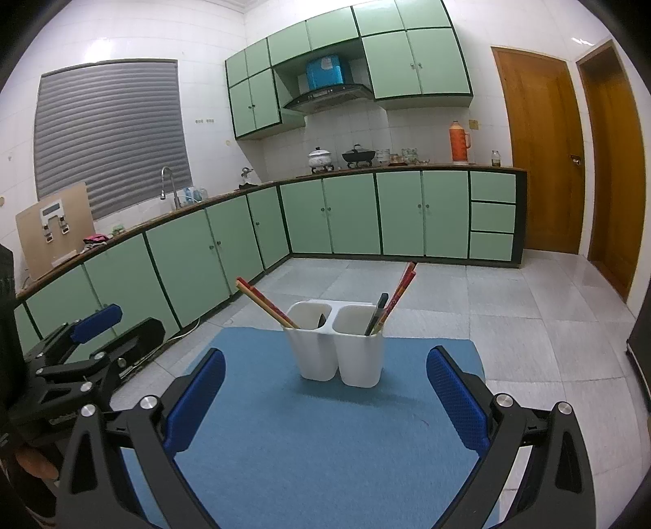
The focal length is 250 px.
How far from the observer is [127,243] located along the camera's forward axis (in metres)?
1.083

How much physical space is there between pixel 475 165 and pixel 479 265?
2.598 feet

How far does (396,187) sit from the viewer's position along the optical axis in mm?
1788

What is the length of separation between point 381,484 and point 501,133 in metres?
2.562

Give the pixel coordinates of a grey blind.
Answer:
(110,134)

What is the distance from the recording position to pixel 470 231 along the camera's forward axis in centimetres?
166.2

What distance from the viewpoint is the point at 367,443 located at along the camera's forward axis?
0.283m

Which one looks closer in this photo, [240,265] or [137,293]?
[137,293]

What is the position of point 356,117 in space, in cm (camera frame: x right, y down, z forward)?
(30.3, -159.6, 212.0)

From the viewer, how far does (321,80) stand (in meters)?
1.802

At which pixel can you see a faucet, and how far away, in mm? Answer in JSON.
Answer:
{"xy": [177, 200], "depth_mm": 1712}

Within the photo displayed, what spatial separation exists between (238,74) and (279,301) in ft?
8.015

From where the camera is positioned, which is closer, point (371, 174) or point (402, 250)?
point (371, 174)

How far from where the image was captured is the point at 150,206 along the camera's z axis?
1.611 m

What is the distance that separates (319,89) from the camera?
169.3 centimetres

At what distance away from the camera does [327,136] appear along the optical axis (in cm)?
234.1

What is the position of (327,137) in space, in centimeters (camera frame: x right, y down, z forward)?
(1.5, -146.7, 234.5)

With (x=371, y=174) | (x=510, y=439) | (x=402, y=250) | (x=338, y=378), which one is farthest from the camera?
(x=402, y=250)

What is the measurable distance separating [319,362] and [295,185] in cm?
205.2
